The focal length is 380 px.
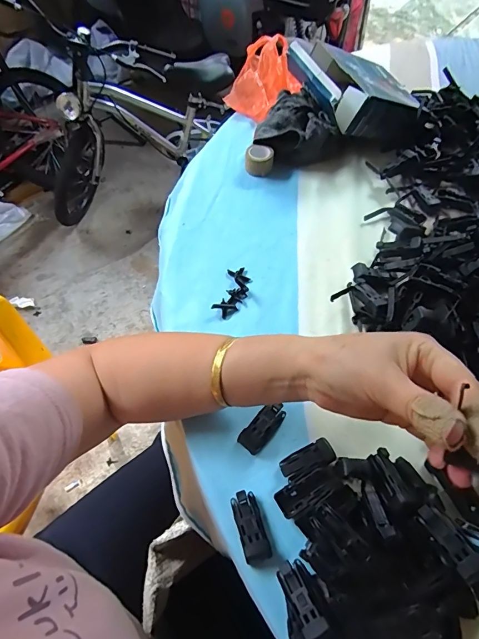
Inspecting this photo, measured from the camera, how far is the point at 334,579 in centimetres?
24.2

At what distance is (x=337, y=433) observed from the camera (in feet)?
1.128

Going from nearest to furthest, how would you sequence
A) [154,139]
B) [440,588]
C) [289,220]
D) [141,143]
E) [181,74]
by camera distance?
[440,588] < [289,220] < [181,74] < [154,139] < [141,143]

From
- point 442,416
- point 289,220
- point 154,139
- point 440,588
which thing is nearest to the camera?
point 442,416

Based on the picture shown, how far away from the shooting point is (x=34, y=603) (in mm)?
209

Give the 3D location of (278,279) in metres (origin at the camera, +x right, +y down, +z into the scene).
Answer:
(0.043, -0.045, 0.425)

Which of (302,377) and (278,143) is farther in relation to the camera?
(278,143)

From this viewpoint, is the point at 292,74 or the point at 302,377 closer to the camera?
the point at 302,377

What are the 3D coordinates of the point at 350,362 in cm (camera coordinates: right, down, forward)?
(6.8, 2.6, 23.4)

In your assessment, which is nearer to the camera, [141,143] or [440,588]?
[440,588]

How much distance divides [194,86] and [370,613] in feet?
4.994

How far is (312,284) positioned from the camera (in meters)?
0.422

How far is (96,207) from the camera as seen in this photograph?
1779mm

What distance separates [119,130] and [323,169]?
178.4cm

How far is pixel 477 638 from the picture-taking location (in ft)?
0.857

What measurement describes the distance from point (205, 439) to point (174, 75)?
133.9 cm

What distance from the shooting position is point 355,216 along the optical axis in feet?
1.585

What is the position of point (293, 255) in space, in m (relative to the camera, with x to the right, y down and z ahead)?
(0.062, -0.074, 0.444)

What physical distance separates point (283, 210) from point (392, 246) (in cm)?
14.0

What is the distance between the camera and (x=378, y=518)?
0.864 feet

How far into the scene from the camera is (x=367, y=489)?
0.281 m

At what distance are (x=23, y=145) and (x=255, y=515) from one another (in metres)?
1.791
